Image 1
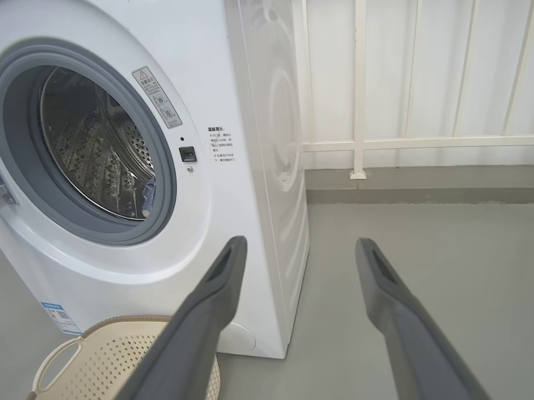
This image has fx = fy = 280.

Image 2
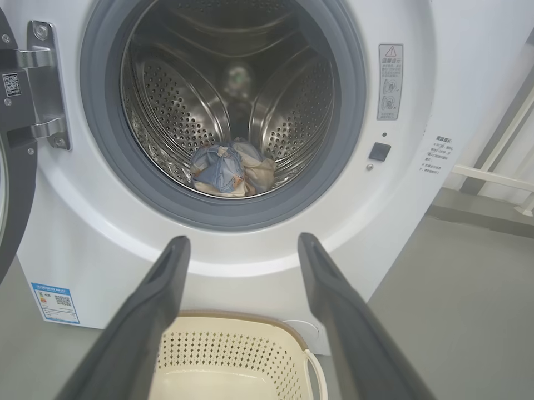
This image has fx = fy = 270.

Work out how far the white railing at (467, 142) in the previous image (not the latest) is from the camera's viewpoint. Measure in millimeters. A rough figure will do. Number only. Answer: 955
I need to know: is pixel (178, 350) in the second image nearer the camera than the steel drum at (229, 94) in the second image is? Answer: Yes.
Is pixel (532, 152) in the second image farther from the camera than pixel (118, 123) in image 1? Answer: Yes.
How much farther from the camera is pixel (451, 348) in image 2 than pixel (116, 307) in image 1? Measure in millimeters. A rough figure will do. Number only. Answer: 86
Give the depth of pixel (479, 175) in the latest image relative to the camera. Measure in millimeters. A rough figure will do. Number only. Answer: 1300
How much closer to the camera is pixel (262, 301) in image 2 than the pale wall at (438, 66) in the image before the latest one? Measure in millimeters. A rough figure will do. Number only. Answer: 465
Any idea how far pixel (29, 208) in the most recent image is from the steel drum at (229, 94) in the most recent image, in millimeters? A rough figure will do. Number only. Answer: 442
